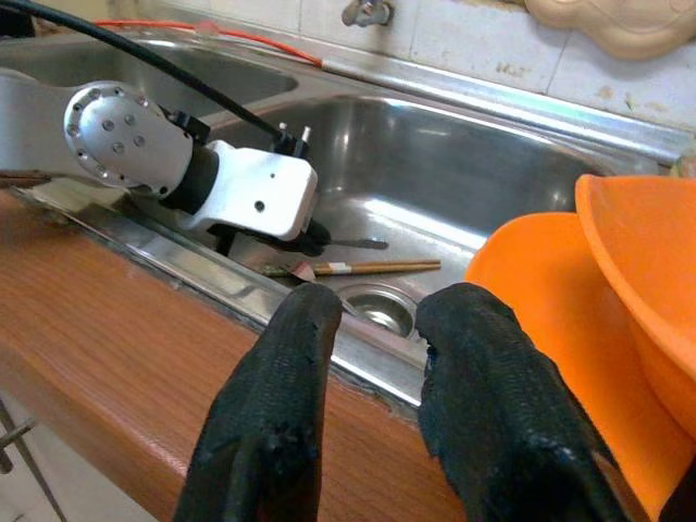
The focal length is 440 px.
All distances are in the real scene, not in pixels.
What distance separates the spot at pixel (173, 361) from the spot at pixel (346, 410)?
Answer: 6.9 cm
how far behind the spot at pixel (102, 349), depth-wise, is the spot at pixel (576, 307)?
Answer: 3.9 cm
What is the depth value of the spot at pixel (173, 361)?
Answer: 16.8 cm
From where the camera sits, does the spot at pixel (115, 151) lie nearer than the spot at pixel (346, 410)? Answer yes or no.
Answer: No
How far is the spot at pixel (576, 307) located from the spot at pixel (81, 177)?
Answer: 25.7 cm
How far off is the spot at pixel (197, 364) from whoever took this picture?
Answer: 16.9 cm
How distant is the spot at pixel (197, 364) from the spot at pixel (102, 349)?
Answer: 3.7 cm
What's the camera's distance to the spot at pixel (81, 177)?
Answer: 22.4 cm
